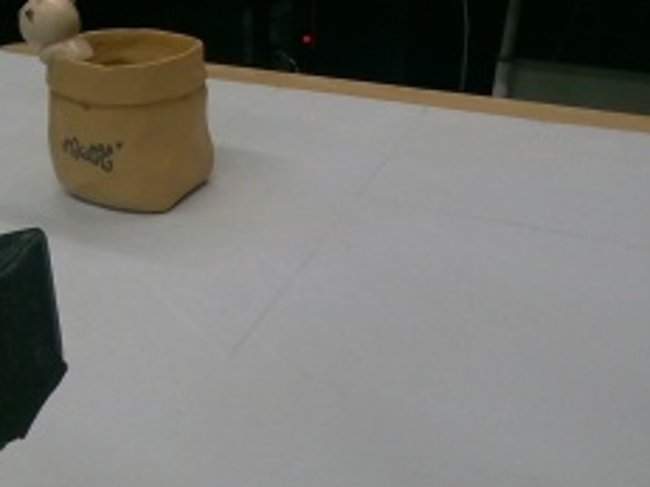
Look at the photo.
Straight-line distance, pixel column 83, row 268 to the pot located at column 128, row 119: 72 mm.
From where the picture was taken, the pot located at column 128, row 119 is about 280 mm away.
The z-distance from the camera to pixel column 153, row 54 is 325 mm.
Subtracting the depth of pixel column 521, row 178 from that of pixel column 603, row 9 gives 1222 mm.
Pixel column 83, row 268 appears at a camera distance of 265 mm.
Along the camera's viewing axis, pixel column 333, row 38 is 1781 mm out.
The distance between the camera and pixel column 243, row 32 comes out to 1793 mm.
